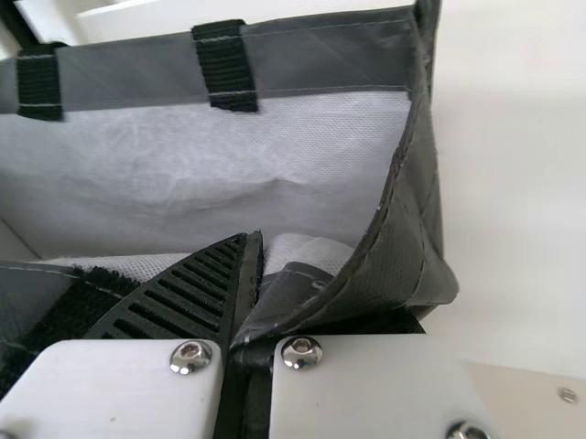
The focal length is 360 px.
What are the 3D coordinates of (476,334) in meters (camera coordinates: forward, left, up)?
(0.365, -0.187, -0.118)

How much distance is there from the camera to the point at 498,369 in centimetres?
39.0

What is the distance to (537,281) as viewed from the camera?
0.297 metres

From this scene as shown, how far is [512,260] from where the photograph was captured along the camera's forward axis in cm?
29.3

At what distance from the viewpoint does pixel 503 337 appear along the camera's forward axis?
0.355 metres

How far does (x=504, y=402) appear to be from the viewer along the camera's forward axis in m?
0.367

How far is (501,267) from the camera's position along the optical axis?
0.300 metres

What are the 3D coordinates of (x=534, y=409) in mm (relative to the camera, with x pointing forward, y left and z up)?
(358, -242, -192)

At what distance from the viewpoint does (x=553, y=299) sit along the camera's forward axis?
303 mm

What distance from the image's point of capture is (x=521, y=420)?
0.353 metres

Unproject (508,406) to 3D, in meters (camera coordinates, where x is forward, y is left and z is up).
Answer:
(0.364, -0.220, -0.192)

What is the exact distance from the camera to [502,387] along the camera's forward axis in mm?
378
